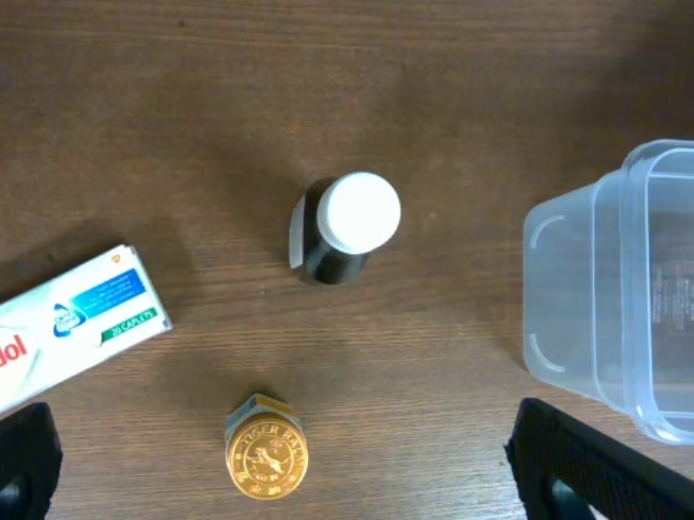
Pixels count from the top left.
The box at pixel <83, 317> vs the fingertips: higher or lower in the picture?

In the picture, the box at pixel <83, 317> appears higher than the fingertips.

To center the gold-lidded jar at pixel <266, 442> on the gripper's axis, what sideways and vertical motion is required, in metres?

It's 0.010 metres to the left and 0.105 metres down in the gripper's frame.

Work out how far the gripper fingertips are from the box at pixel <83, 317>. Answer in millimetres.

Distance is 181 millimetres.

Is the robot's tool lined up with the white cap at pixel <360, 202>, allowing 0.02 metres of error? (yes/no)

No.

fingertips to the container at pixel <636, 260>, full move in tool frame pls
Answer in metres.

Using the gripper's own axes, the move from the fingertips to the container at pixel <636, 260> is 0.158 metres to the right, 0.020 metres down and 0.119 metres forward.

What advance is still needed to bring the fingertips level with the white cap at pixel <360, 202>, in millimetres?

About 100 millimetres.

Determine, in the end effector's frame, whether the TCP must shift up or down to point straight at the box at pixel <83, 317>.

To aim directly at the box at pixel <83, 317>, the end effector must shift, in its own frame, down.

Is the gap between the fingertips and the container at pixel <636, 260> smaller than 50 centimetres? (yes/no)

Yes.

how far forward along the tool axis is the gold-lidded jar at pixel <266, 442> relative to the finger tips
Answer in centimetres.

Around 9.3 centimetres forward.

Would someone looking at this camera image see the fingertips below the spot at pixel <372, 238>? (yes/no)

Yes.

